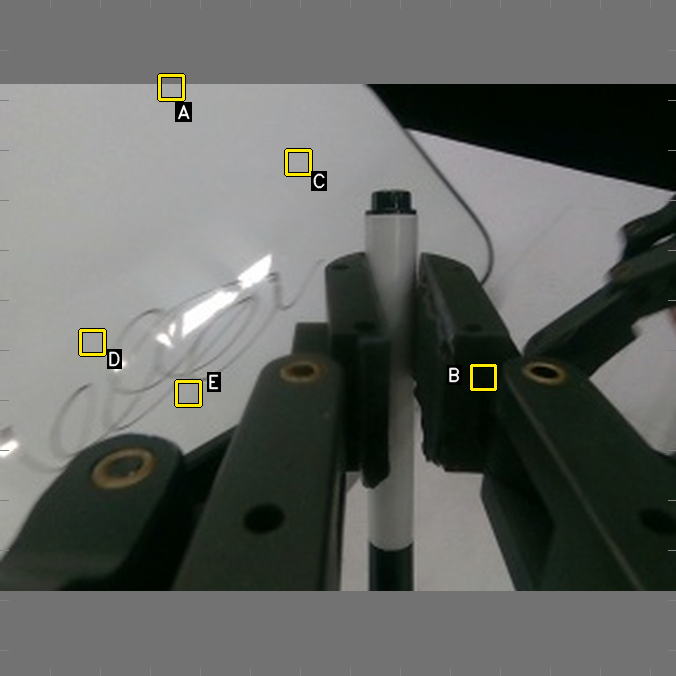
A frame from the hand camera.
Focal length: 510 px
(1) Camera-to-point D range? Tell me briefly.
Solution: Point D lies at roughly 20.6 cm from the camera.
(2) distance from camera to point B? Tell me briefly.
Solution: The scene depth at point B is 8.4 cm.
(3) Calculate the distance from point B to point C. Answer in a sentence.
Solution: The distance of point B from point C is about 22.1 cm.
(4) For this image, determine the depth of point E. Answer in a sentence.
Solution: The range from the camera to point E is 21.5 cm.
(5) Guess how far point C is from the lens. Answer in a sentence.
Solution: Looking through the camera, point C is about 27.5 cm away.
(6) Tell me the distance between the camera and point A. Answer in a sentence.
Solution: Relative to the camera, point A sits at a depth of 25.5 cm.
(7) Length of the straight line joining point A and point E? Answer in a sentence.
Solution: The estimated distance from point E to point A is 15.4 cm.
